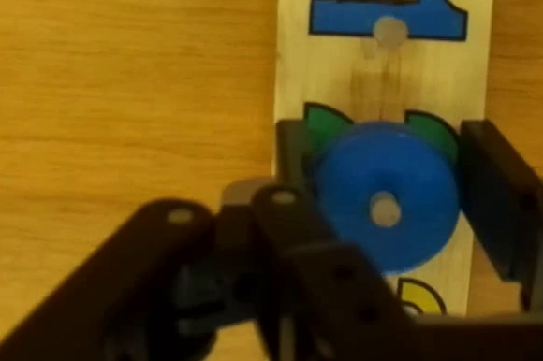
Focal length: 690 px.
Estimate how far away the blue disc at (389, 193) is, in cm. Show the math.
Actual size ≈ 3.5 cm
Edges: (331, 141), (446, 243)
Size in pixels = √((446 - 331)² + (243 - 141)²) = 154 px
Depth = focal length × actual size / size in pixels = 690 × 3.5 / 154 = 15.7 cm
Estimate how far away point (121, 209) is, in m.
0.196
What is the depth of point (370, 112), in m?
0.182
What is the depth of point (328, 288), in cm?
9.2
